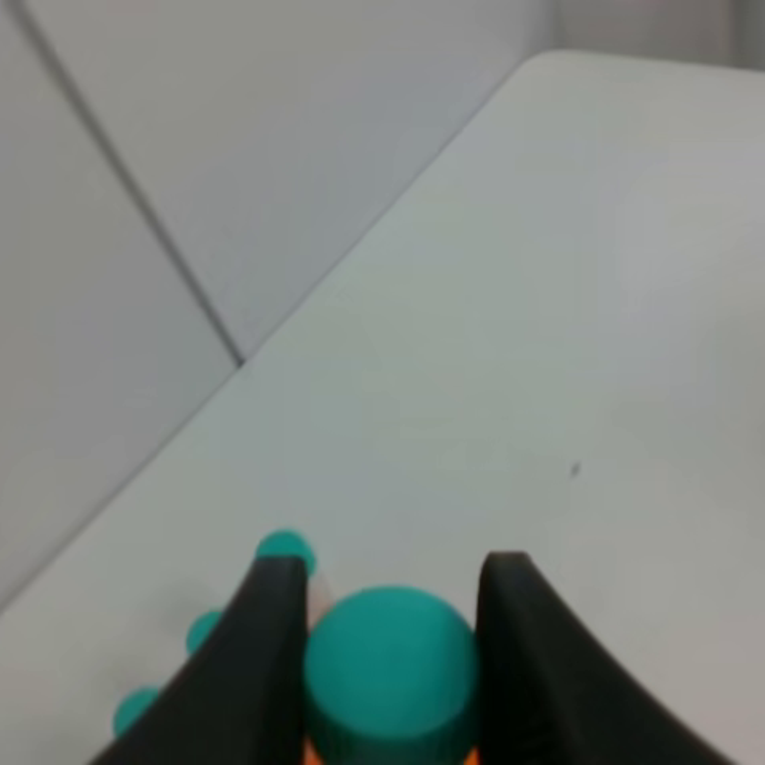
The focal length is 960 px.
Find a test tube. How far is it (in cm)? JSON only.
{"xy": [392, 671], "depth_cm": 10.7}
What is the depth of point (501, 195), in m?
0.644
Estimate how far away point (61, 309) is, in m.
0.488
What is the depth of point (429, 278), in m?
0.604
